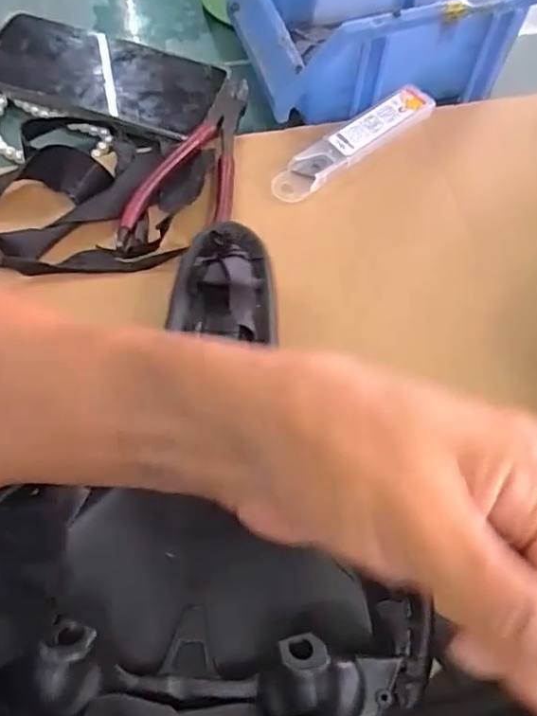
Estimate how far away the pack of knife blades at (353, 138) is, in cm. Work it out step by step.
Opposite edges: (273, 195), (425, 94)
True size ≈ 11.4 cm
Size in the image = √((425 - 273)² + (195 - 94)²) = 182 px
Focal length ≈ 600 px
Distance from the camera = focal length × true size / size in the image = 600 × 11.4 / 182 = 37.6 cm
